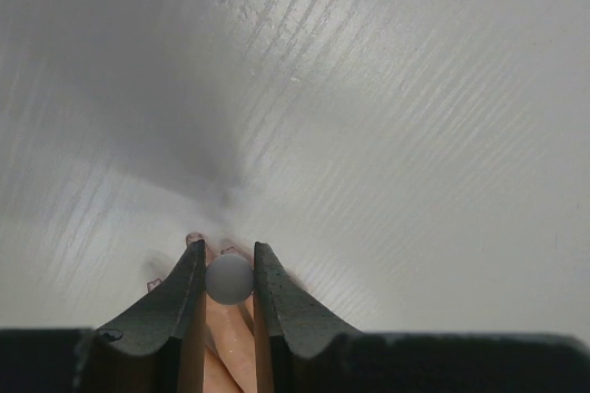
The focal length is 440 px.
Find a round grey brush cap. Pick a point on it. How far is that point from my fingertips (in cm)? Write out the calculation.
Where the fingertips would meet: at (231, 251), depth ~ 14.9 cm
Round grey brush cap: at (228, 277), depth ~ 12.7 cm
Ahead = object depth - fingertip depth = 12.7 - 14.9 = -2.2 cm
Right of the fingertips ~ -0.1 cm
Down from the fingertips ~ 0.5 cm
Total distance = sqrt(ahead**2 + right**2 + down**2) = sqrt((-2.2)**2 + (-0.1)**2 + 0.5**2) = 2.3 cm
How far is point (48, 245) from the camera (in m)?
0.163
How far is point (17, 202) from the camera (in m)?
0.150
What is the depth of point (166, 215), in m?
0.162
